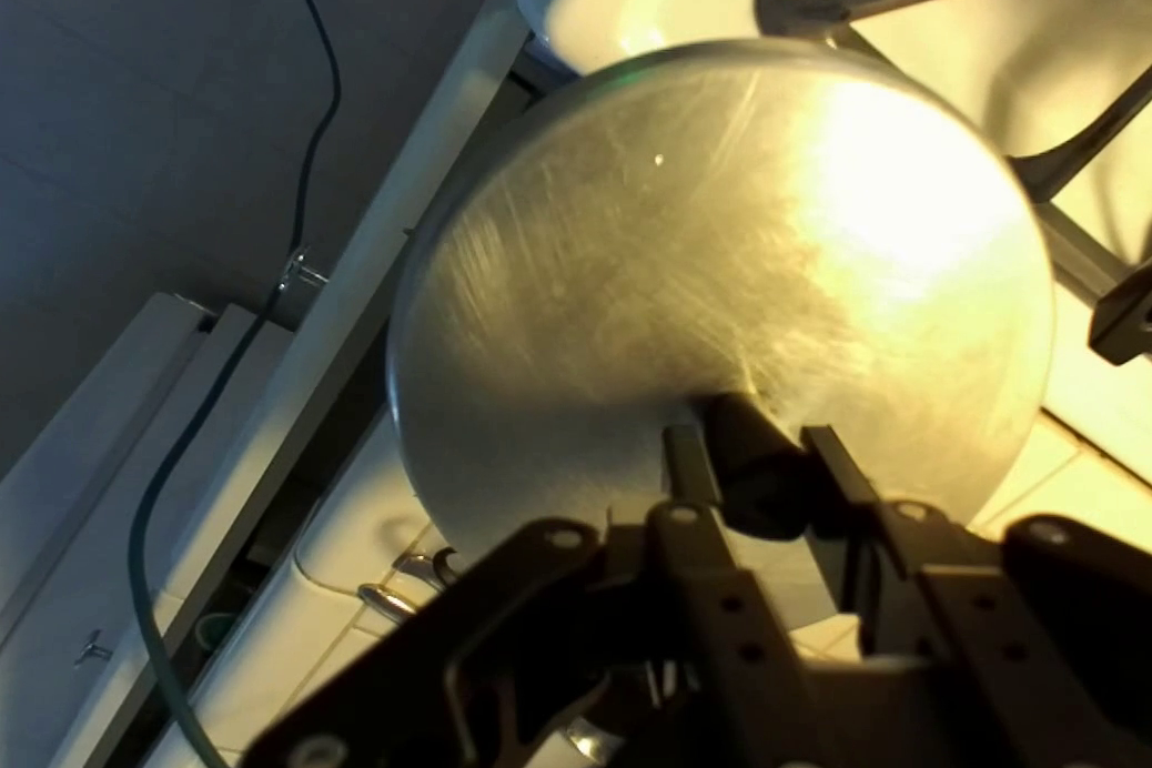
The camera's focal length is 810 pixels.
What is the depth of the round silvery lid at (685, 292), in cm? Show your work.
Real size ≈ 13.8 cm
Endpoints: (394, 313), (1048, 267)
Size in the image = √((1048 − 394)² + (313 − 267)²) = 656 px
Distance from the camera = focal length × real size / size in the image = 810 × 13.8 / 656 = 17.0 cm
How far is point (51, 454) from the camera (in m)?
0.946
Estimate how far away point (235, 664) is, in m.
0.425
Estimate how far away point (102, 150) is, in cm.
118.9
